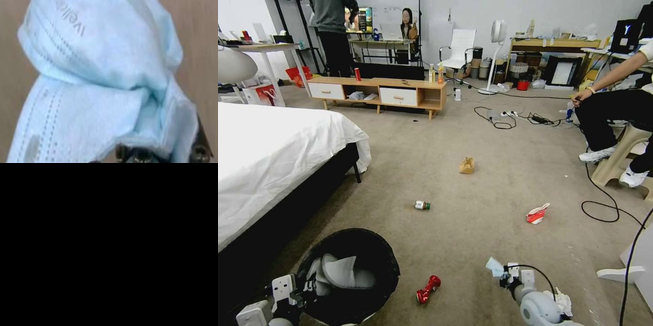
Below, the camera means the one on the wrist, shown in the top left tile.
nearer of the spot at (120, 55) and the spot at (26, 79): The spot at (120, 55).
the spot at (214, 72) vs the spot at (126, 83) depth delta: 197mm.
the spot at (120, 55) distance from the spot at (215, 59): 247mm.
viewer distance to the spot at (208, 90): 301mm.
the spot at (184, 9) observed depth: 359mm.
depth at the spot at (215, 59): 318mm.
